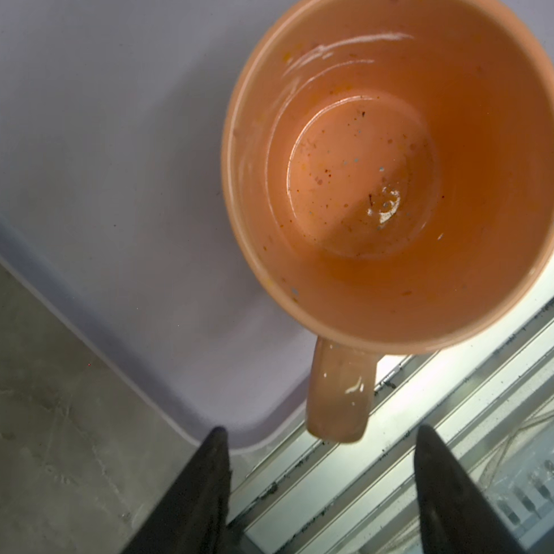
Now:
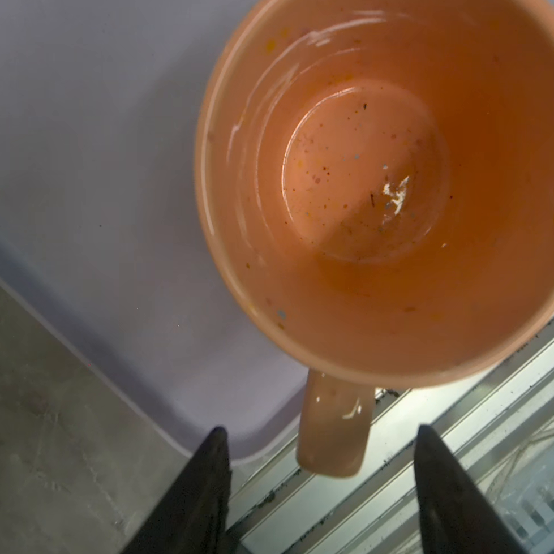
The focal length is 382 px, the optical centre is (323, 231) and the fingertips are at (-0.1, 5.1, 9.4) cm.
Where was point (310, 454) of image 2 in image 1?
[318, 422]
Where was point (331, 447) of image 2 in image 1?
[337, 414]
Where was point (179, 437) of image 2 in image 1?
[187, 427]
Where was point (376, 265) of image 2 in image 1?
[374, 260]
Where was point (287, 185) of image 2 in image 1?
[291, 186]
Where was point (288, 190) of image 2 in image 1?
[292, 191]
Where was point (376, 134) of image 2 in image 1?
[374, 139]
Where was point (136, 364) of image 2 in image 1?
[145, 357]
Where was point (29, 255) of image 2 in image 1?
[46, 253]
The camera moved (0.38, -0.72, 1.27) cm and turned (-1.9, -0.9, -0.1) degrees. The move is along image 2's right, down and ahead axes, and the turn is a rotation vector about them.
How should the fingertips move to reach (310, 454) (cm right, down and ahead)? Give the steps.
Same point in image 1: (318, 422)
Lens distortion: small
With the camera's turn undone = (318, 422) rotated by (1.9, 0.9, 0.1) degrees = (324, 406)
Parallax in y = 406 − 454 = -48 px
Pixels from centre = 406 − 231 = 175 px
Depth = (focal length × move down − pixels from centre × move ahead) ÷ parallax = (382 × (-0.72) − 175 × 1.27) ÷ (-48) = (-275.04 − 222.25) ÷ (-48) = -497.29 ÷ (-48) = 10.4 cm
Right of the camera ≈ -0.3 cm
Down from the camera ≈ 5.7 cm
From the fingertips = (right, down, depth) − fingertips = (-0.3, 5.7, 10.4) − (-0.1, 5.1, 9.4) = (-0.2, 0.6, 1.0) cm
Would the fingertips close on that exact spot? maybe
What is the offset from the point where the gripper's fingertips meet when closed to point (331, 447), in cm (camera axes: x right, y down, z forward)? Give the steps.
Same point in image 1: (337, 414)
Lens distortion: small
With the camera's turn undone = (337, 414) rotated by (1.9, 0.9, 0.1) degrees = (342, 399)
Parallax in y = 399 − 447 = -48 px
Pixels from centre = 399 − 231 = 168 px
Depth = (focal length × move down − pixels from centre × move ahead) ÷ parallax = (382 × (-0.72) − 168 × 1.27) ÷ (-48) = (-275.04 − 213.36) ÷ (-48) = -488.4 ÷ (-48) = 10.2 cm
Right of the camera ≈ 0.2 cm
Down from the camera ≈ 5.4 cm
From the fingertips = (right, down, depth) − fingertips = (0.2, 5.4, 10.2) − (-0.1, 5.1, 9.4) = (0.3, 0.3, 0.8) cm
Would the fingertips close on that exact spot? maybe
